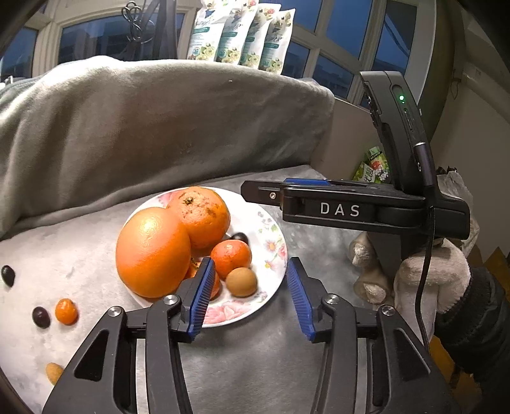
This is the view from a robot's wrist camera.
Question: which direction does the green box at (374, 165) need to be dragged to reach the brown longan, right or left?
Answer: left

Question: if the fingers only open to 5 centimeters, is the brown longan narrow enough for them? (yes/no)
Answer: yes

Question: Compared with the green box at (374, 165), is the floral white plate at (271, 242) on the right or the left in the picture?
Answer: left

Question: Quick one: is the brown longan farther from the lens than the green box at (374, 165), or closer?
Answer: closer

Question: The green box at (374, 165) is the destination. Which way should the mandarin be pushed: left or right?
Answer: right

